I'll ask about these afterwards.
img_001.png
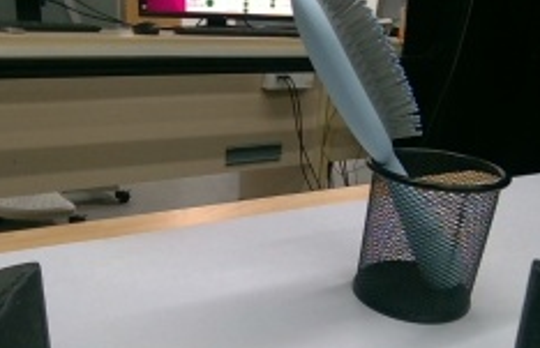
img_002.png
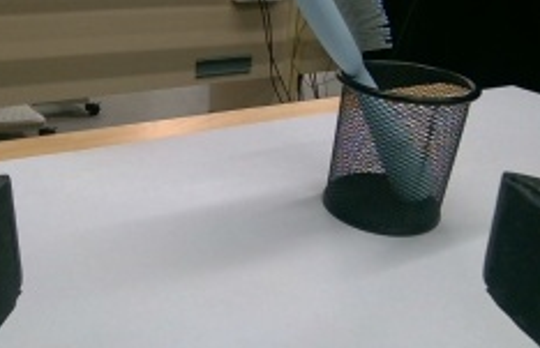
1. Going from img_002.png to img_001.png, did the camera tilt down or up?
up
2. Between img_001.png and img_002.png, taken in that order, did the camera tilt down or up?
down
